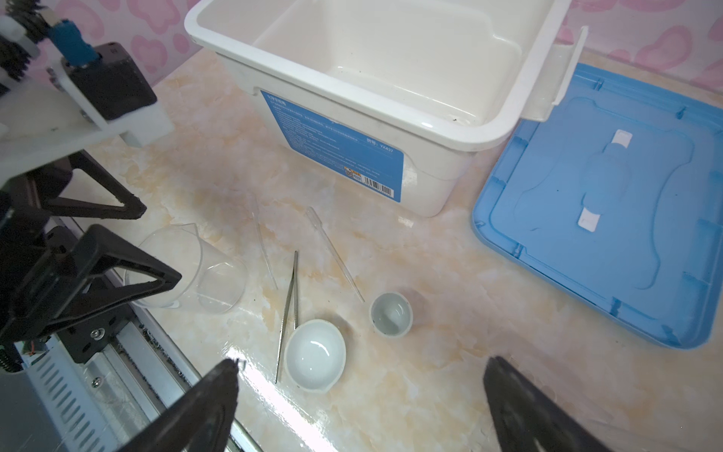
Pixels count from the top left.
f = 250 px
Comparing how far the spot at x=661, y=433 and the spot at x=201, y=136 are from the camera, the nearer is the spot at x=661, y=433.
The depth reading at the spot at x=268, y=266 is 331mm.
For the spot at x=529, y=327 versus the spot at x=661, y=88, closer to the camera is the spot at x=529, y=327.
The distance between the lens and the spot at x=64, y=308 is 142mm.
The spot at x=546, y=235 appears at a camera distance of 310mm.
